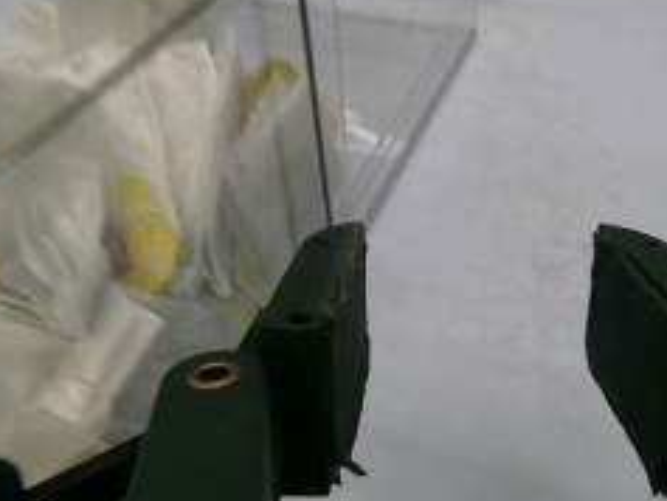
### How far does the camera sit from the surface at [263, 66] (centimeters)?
15.2

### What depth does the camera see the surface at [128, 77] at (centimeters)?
15.4

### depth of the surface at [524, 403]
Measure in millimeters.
165

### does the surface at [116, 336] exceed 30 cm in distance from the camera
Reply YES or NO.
NO

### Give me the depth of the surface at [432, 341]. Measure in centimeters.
18.4

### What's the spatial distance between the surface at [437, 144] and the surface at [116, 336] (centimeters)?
16.4

